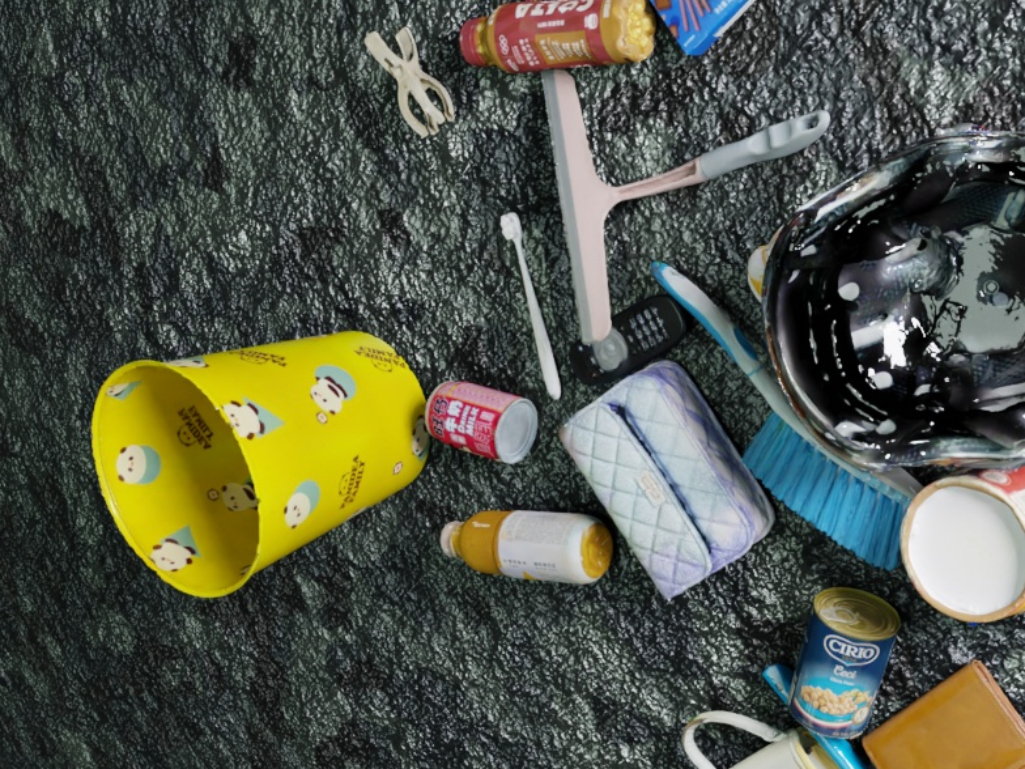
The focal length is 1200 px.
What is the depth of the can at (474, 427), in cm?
118.0
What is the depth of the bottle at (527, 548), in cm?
120.1
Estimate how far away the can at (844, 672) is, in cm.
104.3
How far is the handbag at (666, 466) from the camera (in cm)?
108.2
